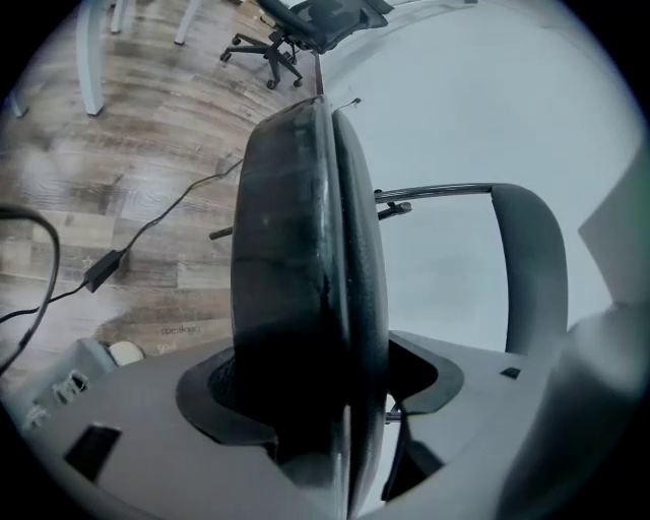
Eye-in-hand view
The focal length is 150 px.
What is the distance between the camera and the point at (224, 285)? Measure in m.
It's 0.467 meters away.
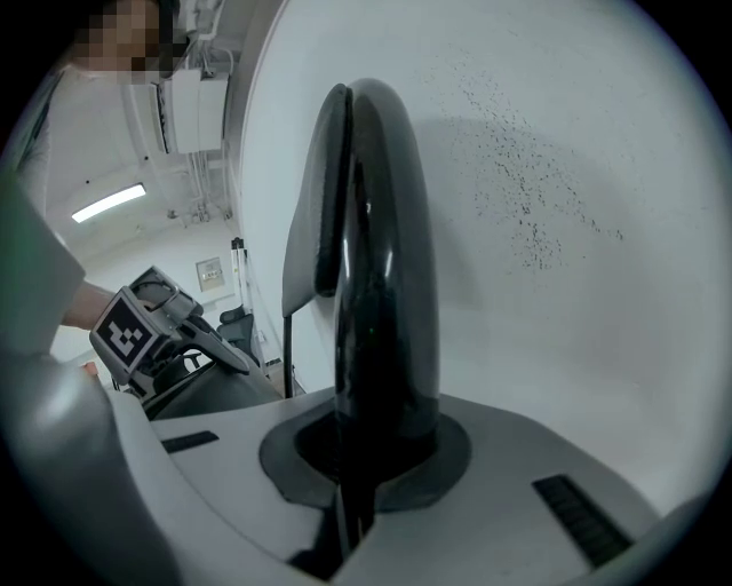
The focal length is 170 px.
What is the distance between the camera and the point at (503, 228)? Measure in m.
It's 0.103 meters away.
